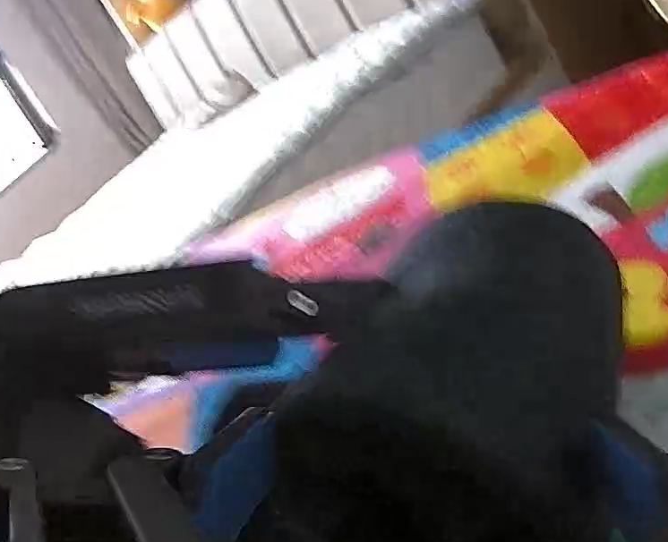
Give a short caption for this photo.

Blurry wrist-camera view inside a bright room

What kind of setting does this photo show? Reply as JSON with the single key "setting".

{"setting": "indoor room"}

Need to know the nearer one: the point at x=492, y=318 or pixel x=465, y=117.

Weighing the point at x=492, y=318 against pixel x=465, y=117 for camera distance, the nearer is the point at x=492, y=318.

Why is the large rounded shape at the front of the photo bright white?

It isn't white; the large rounded shape at the front is black.

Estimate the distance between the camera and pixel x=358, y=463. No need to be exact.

The range from the camera to pixel x=358, y=463 is 0.12 metres.

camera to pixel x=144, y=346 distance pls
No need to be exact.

The estimated depth of pixel x=144, y=346 from the camera is 0.17 metres.

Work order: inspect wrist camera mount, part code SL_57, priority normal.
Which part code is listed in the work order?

SL_57

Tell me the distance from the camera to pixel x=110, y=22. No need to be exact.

The camera is separated from pixel x=110, y=22 by 2.83 metres.

